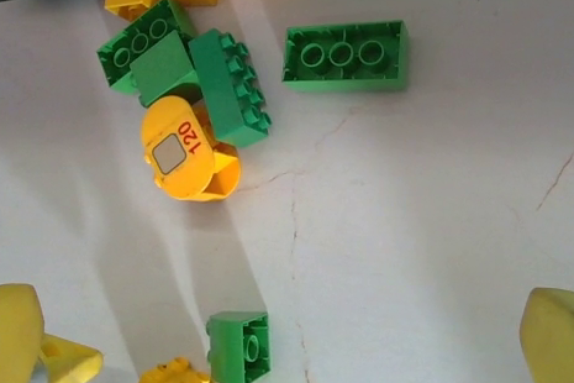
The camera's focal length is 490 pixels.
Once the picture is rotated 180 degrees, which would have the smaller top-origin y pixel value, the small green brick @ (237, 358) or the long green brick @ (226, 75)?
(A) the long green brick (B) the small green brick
B
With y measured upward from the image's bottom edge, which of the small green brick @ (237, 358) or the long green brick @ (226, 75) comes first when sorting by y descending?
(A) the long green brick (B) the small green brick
A
